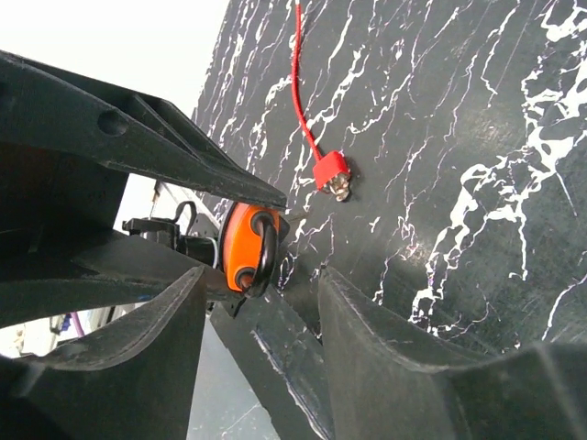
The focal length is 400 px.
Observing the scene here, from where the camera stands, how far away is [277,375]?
1.471 feet

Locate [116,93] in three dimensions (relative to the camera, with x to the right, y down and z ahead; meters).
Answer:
(-0.071, -0.051, 0.155)

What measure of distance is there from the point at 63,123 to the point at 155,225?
404mm

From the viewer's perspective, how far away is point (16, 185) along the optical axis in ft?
0.437

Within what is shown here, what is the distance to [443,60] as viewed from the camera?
0.348 metres

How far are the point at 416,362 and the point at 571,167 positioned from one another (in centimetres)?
26.2

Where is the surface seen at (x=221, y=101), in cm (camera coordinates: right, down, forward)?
(-12.2, -20.0, 66.4)

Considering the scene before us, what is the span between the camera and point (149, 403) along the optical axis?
7.4 centimetres

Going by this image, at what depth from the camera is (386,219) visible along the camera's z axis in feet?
1.207

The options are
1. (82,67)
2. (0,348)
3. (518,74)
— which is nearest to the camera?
(518,74)

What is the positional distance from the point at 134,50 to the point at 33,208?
0.645 meters

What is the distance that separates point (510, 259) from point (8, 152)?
0.967 ft

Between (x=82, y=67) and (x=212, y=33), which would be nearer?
(x=82, y=67)

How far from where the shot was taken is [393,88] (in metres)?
0.385

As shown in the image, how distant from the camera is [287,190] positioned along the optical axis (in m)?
0.488

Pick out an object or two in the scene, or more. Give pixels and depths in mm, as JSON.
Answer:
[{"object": "red lead", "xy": [331, 172], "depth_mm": 403}]

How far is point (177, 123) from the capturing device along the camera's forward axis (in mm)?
185

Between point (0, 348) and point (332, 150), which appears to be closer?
point (332, 150)
